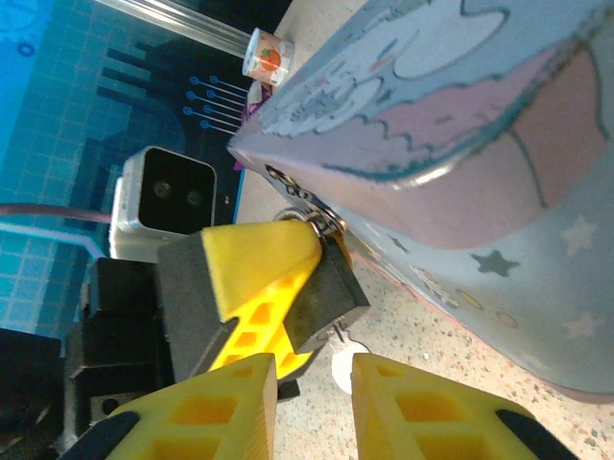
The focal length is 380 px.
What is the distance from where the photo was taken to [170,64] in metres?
0.80

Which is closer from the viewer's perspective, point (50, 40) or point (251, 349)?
point (251, 349)

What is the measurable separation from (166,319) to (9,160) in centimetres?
71.7

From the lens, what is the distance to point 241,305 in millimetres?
114

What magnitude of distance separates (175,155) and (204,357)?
112 mm

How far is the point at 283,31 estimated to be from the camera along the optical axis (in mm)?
709

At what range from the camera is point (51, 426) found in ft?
0.58

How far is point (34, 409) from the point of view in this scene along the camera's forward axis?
0.17 m

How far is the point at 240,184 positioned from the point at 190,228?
24.97 inches

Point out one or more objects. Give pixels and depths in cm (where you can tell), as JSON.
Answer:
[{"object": "padlock", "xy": [331, 287], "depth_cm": 12.1}, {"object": "key", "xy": [346, 367]}]

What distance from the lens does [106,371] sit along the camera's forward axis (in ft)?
0.45

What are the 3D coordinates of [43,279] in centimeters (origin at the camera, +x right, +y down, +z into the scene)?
(-46.1, 7.9, 64.8)

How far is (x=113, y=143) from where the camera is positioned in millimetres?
727

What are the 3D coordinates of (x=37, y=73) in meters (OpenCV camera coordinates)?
(-0.502, -0.299, 0.690)

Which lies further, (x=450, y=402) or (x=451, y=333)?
(x=451, y=333)

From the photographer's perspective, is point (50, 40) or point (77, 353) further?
point (50, 40)

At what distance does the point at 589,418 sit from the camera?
133 millimetres

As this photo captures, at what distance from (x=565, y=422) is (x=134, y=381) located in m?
0.16
